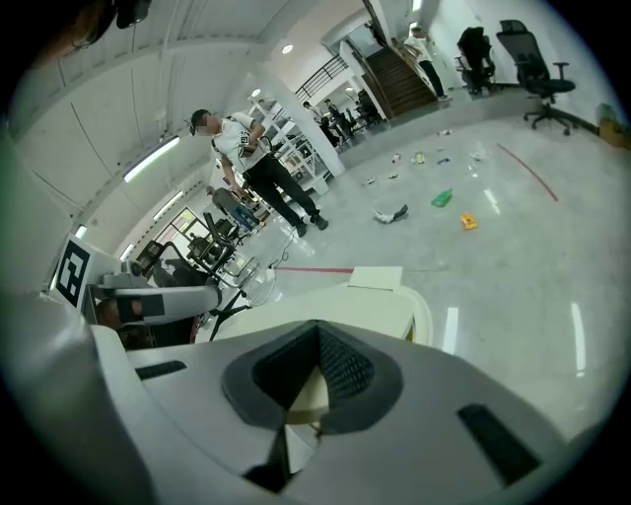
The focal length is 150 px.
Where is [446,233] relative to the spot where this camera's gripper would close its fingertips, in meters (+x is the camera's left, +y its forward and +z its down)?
(-0.634, 0.493, -0.142)

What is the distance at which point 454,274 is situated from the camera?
47.1 centimetres

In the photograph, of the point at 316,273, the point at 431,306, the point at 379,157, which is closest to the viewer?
the point at 431,306

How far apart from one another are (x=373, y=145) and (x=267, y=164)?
1.76 meters

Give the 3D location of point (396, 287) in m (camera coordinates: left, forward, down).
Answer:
(-0.126, 0.220, 0.058)

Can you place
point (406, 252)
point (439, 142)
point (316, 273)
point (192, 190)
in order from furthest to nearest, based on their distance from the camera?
point (192, 190) > point (439, 142) > point (316, 273) > point (406, 252)

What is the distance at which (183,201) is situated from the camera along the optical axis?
452.0cm

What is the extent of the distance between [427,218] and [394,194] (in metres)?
0.44

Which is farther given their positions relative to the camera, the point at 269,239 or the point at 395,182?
the point at 269,239

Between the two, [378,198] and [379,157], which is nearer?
[378,198]

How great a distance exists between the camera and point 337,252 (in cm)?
105.4

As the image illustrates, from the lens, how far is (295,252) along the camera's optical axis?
1.46 meters

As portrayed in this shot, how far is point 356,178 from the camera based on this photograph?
6.182 ft

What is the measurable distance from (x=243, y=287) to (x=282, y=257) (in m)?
0.70

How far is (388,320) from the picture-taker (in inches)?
7.35

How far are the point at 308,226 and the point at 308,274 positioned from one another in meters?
0.80

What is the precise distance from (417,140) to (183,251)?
26.877 ft

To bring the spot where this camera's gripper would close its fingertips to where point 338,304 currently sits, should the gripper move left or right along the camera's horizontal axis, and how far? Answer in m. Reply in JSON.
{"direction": "right", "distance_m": 0.043}

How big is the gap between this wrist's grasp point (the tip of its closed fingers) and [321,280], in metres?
0.86

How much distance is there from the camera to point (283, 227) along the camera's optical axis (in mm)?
2369

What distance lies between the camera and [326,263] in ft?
3.42

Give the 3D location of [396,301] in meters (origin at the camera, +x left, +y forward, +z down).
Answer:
(-0.117, 0.201, 0.075)

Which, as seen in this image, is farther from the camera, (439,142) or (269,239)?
(269,239)

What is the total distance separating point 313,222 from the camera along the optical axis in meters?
1.60

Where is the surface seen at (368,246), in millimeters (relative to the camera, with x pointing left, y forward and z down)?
(-310, 902, -33)

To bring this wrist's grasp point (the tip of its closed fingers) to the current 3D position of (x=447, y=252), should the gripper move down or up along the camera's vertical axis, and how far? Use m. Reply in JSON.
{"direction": "up", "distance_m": 0.046}

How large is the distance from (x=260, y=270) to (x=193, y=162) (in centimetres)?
454.4
